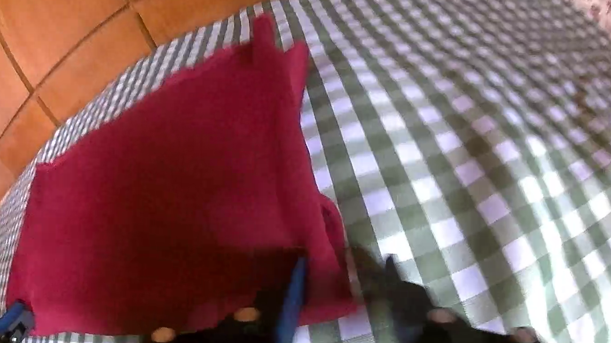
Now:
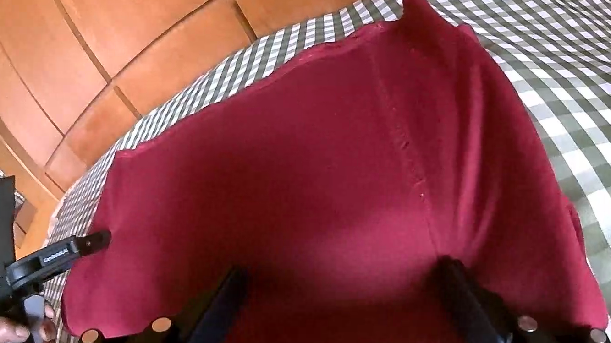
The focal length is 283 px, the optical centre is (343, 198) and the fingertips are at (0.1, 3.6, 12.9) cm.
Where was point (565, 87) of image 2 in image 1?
[389, 89]
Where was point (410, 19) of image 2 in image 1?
[252, 42]
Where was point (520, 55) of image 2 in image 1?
[357, 61]
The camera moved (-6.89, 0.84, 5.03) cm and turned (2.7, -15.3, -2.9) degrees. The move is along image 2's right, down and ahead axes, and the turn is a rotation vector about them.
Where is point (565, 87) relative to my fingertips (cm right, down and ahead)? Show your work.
Same point in image 1: (389, 89)
Lens distortion: too large to triangulate
Depth ≈ 14.8 cm
Right of the camera ≈ 16.4 cm
Down from the camera ≈ -8.2 cm
From the fingertips = (right, down, depth) - fingertips = (16.4, -8.2, 14.8) - (0.1, 3.6, 12.9) = (16.3, -11.8, 1.9) cm
Would closing now pinch that exact spot? no
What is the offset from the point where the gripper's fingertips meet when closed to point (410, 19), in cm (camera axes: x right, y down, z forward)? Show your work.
Same point in image 1: (252, 42)
Lens distortion: too large to triangulate
Depth ≈ 17.5 cm
Right of the camera ≈ 5.0 cm
Down from the camera ≈ -13.3 cm
From the fingertips = (right, down, depth) - fingertips = (5.0, -13.3, 17.5) - (0.1, 3.6, 12.9) = (4.9, -16.9, 4.6) cm
Would closing now pinch that exact spot? no
